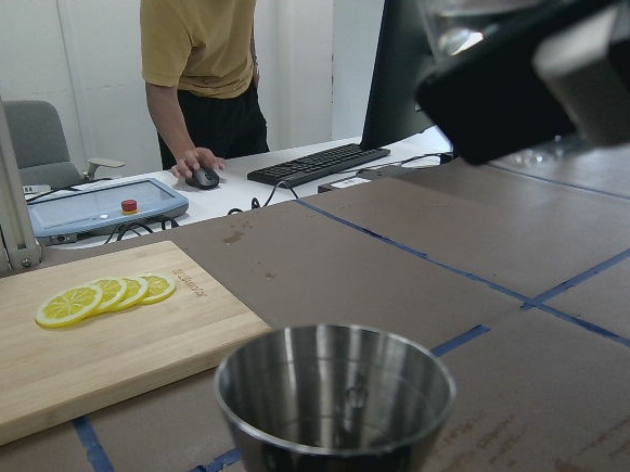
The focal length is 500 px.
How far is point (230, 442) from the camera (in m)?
0.327
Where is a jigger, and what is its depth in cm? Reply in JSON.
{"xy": [337, 411], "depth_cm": 13.6}
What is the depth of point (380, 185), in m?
0.845
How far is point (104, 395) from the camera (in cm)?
35.5
